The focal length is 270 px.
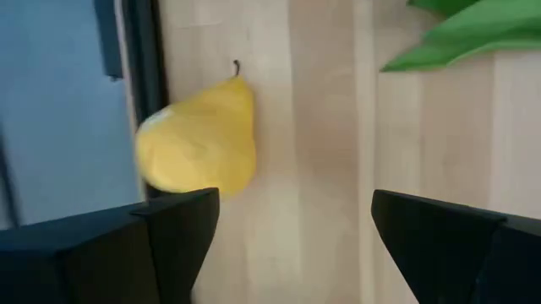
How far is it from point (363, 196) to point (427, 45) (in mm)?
115

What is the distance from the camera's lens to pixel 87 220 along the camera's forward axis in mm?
60

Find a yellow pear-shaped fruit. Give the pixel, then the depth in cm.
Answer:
[199, 144], 16.1 cm

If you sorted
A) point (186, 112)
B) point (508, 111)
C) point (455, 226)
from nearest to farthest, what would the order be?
point (455, 226), point (186, 112), point (508, 111)

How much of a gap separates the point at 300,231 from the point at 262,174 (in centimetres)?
5.7

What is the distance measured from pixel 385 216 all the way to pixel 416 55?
0.131 meters

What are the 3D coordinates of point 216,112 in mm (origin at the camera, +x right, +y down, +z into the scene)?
(-35, -27, 172)

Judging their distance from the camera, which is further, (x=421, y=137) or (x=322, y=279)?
(x=322, y=279)

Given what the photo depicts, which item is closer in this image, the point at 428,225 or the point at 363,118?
the point at 428,225

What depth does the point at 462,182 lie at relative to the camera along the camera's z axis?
8.01 inches

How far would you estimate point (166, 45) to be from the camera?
21.6 cm

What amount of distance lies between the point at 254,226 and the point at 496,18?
216 millimetres

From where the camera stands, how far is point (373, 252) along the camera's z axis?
220 millimetres

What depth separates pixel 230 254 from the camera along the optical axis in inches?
9.27

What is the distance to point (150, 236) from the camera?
6.5 cm

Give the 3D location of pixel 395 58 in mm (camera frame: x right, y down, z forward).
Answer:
(88, -69, 195)

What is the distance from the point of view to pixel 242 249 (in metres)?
0.233

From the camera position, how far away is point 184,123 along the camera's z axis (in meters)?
0.163
